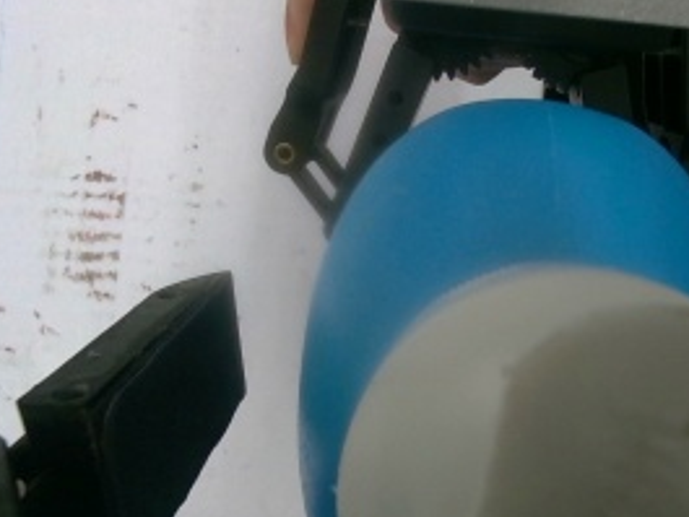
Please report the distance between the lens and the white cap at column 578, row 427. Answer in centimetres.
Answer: about 4.4 centimetres
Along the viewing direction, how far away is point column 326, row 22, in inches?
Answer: about 3.8 inches
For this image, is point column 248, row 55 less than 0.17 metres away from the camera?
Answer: no
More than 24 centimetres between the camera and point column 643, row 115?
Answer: no
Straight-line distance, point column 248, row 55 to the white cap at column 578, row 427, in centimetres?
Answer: about 31.8 centimetres
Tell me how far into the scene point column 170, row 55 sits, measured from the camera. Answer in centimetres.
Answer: about 33.2 centimetres
